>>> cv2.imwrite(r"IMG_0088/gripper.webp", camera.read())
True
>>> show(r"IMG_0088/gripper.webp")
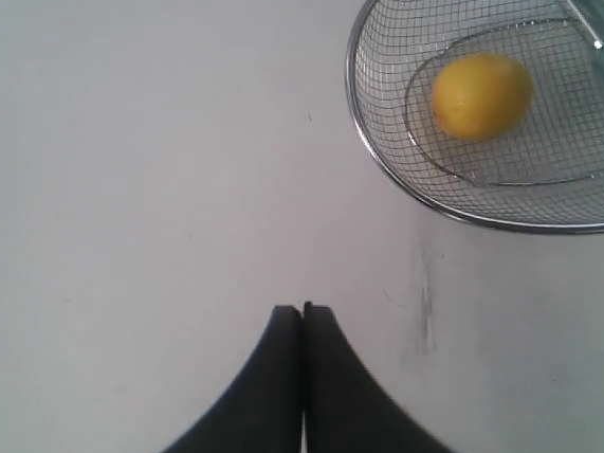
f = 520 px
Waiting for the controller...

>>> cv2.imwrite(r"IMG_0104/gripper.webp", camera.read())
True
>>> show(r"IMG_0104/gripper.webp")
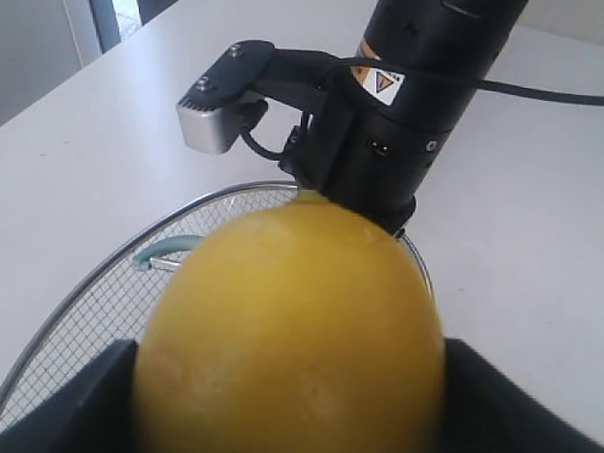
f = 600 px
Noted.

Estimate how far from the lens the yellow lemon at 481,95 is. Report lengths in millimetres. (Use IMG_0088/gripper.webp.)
That's 324 mm.

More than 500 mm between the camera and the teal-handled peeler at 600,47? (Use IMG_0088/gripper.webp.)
no

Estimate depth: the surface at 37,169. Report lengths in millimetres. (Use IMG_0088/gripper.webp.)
Somewhere near 366 mm.

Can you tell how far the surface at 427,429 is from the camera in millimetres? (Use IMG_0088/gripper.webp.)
It's about 343 mm away.

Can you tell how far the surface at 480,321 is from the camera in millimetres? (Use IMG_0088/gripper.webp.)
360 mm.

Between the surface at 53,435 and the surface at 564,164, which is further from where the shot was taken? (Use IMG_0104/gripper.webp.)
The surface at 564,164 is the farther one.

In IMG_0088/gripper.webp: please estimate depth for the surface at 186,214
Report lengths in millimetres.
Roughly 365 mm.

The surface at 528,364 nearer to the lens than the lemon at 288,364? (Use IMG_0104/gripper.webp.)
no

